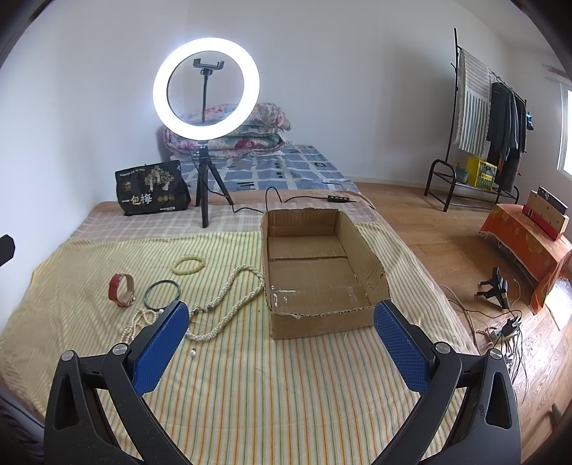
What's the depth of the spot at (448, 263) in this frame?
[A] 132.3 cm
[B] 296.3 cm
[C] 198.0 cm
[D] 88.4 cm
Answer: [D]
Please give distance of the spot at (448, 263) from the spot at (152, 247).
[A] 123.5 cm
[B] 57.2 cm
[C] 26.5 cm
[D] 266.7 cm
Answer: [A]
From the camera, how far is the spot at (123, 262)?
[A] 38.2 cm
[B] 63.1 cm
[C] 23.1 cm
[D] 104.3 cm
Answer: [A]
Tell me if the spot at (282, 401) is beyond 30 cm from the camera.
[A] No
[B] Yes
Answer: [A]
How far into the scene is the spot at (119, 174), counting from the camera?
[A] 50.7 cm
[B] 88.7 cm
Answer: [A]
